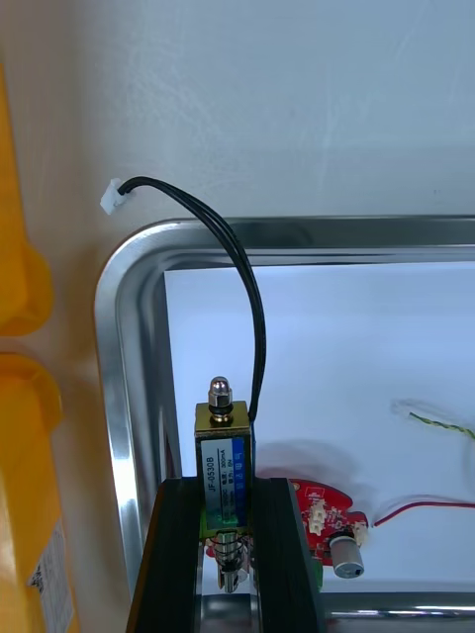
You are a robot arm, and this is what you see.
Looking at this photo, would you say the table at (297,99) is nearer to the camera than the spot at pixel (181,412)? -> Yes
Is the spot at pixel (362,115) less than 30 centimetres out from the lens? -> Yes
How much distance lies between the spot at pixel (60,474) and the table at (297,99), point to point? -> My estimate is 229 millimetres.
